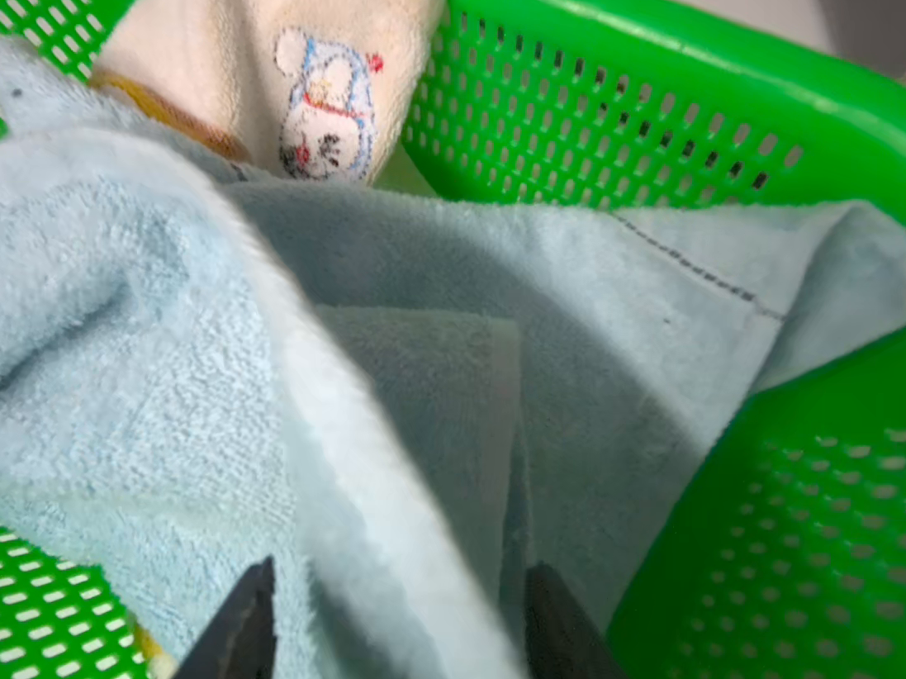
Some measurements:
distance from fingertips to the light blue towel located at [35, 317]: 101 millimetres.
